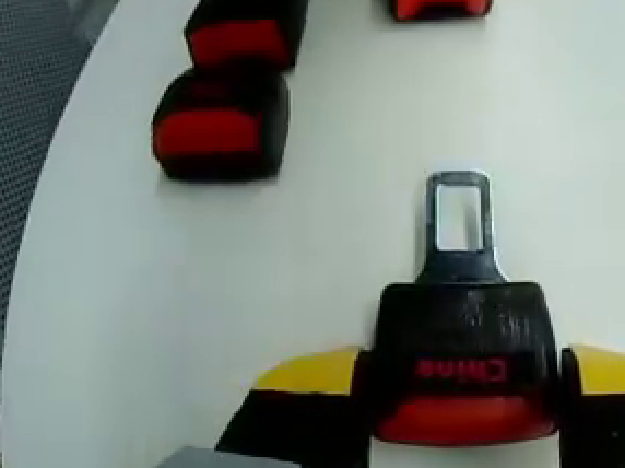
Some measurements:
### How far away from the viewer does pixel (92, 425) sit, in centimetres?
15.3 cm.

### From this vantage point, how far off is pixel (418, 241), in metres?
0.159 m.

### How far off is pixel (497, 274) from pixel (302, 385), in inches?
3.0 in.

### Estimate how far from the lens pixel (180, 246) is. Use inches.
7.1 in.

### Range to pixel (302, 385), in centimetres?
9.6 cm.

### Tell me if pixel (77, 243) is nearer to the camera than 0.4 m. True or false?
True.

